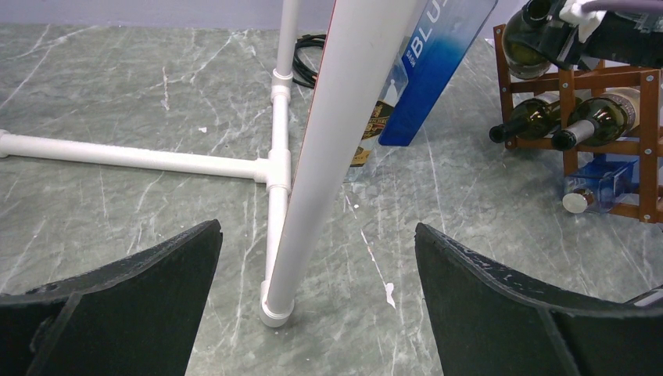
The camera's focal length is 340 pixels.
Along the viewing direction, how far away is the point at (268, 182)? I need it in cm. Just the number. 45.8
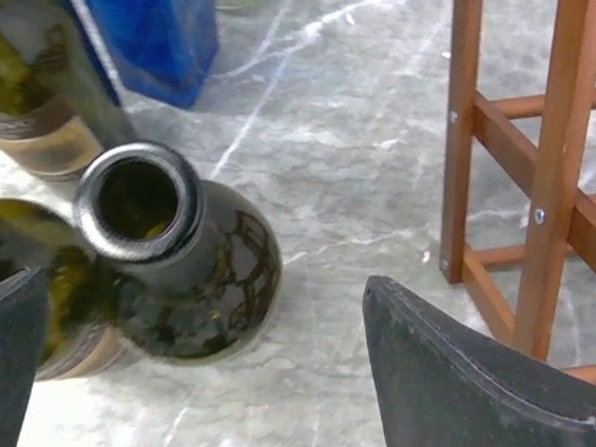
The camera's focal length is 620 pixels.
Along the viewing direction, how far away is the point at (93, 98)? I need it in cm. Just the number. 30.2
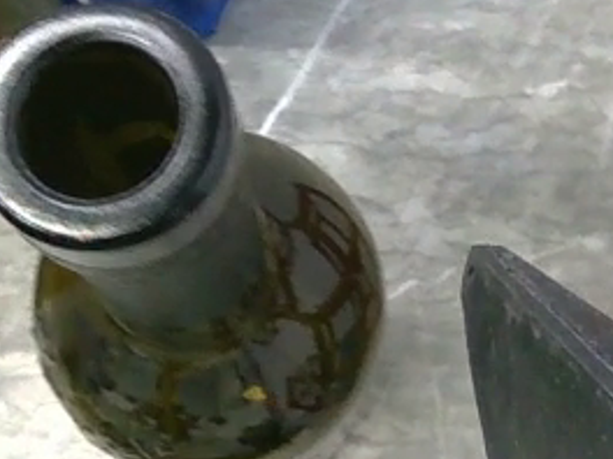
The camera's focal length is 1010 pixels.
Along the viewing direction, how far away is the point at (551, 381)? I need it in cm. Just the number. 10.9
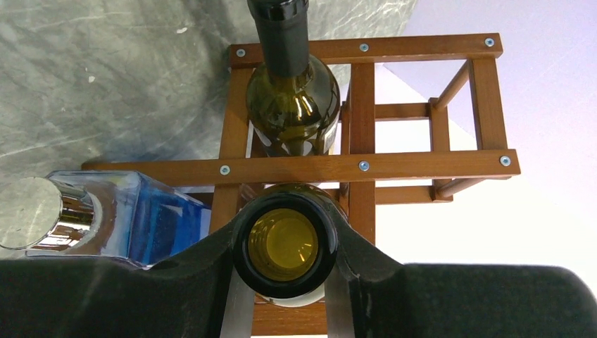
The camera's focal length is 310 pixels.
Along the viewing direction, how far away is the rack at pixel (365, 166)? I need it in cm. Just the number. 22.6
